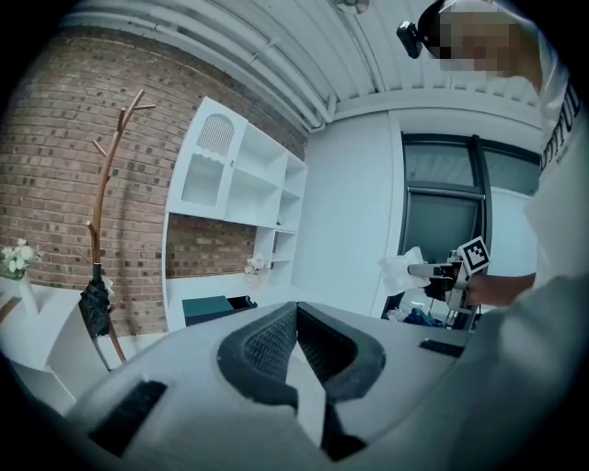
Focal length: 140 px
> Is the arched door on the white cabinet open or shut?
Shut
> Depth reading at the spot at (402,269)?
approx. 0.29 m
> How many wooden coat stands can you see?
One
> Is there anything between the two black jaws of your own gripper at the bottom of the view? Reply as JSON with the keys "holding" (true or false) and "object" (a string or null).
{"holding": false, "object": null}
